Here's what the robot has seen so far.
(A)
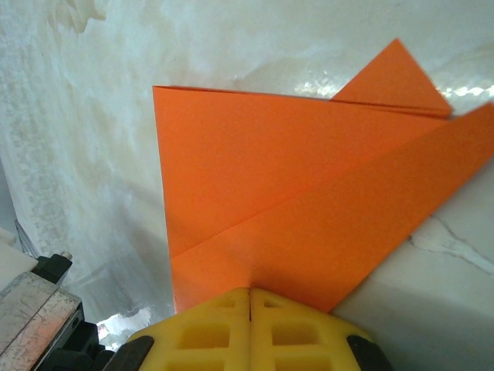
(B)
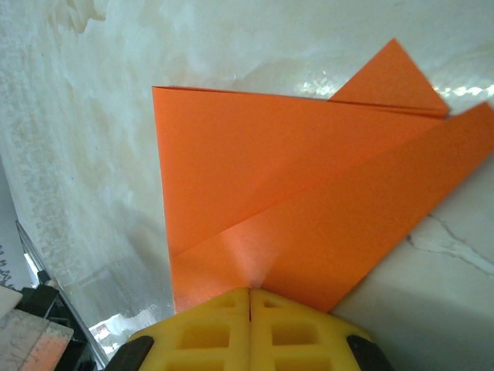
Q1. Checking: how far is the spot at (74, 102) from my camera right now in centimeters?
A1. 17.3 cm.

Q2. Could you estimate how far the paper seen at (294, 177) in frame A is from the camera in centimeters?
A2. 6.9 cm.

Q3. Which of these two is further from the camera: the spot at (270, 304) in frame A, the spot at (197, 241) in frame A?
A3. The spot at (197, 241) in frame A.

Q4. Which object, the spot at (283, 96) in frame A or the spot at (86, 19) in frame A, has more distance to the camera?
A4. The spot at (86, 19) in frame A.

